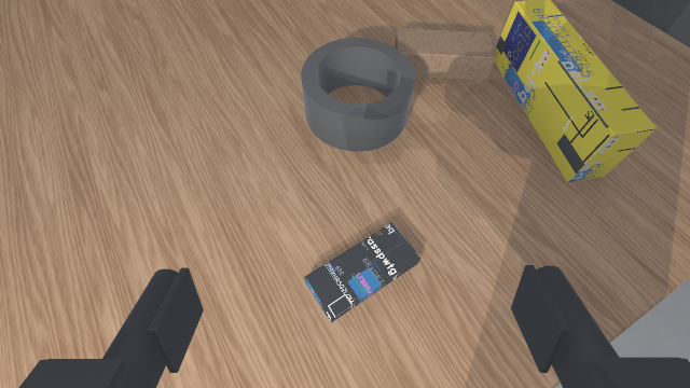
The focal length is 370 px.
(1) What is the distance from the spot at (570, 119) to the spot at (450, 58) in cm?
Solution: ~13cm
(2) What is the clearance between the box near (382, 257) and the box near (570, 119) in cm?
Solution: ~16cm
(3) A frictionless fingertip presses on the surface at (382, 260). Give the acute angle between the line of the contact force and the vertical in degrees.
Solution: ~0 deg
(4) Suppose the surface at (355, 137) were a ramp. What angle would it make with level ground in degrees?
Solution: ~90 deg
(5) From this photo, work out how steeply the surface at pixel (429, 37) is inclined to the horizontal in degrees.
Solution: ~0 deg
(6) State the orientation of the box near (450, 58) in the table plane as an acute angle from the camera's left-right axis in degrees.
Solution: ~4 deg
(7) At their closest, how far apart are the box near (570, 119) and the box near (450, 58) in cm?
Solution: ~1cm
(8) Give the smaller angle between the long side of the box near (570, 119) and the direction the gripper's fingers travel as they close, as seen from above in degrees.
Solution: ~79 deg
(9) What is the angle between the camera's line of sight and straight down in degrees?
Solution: ~31 deg
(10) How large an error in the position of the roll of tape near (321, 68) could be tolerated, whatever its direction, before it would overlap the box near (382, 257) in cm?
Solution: ~8cm
